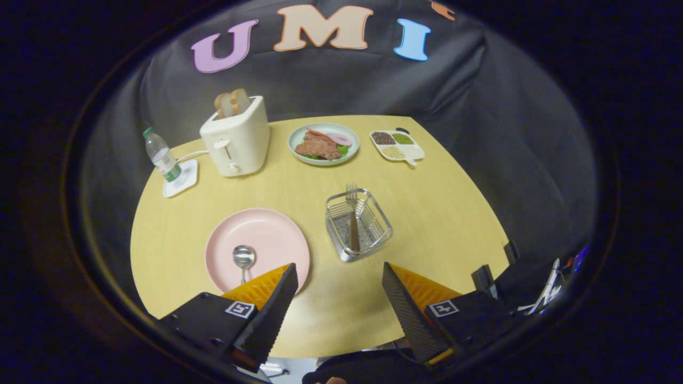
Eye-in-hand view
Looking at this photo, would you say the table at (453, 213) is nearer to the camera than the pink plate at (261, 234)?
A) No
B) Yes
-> A
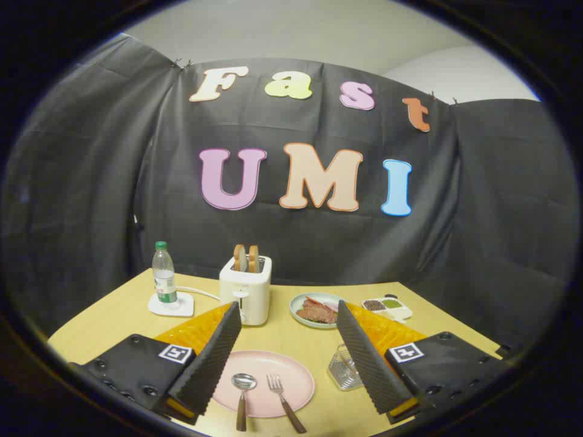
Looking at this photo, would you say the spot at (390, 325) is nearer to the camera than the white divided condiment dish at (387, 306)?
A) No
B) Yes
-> B
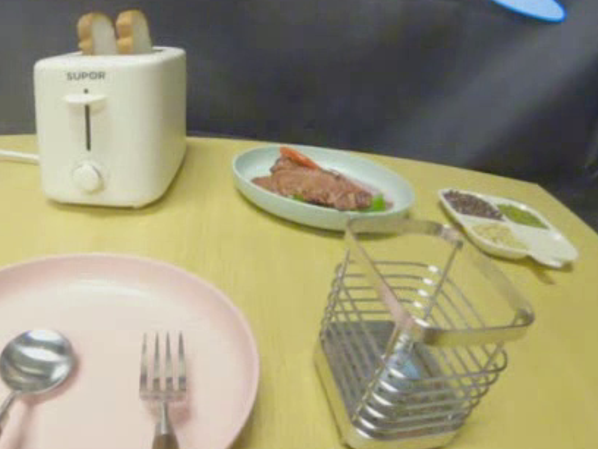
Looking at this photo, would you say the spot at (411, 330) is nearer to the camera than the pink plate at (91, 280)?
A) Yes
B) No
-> A
